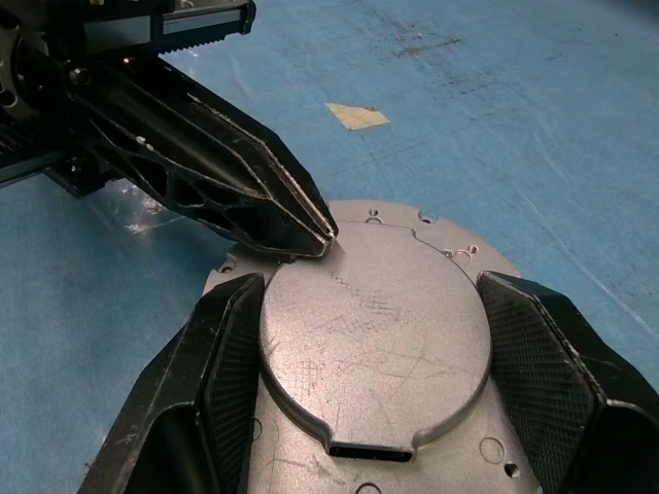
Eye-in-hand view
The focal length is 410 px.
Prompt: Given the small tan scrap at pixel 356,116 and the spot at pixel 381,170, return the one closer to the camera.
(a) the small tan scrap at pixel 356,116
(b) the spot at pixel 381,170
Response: b

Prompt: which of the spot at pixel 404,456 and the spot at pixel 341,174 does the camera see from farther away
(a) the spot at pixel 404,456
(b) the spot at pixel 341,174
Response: b

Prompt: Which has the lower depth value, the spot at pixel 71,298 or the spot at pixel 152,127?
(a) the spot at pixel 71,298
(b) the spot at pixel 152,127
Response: b

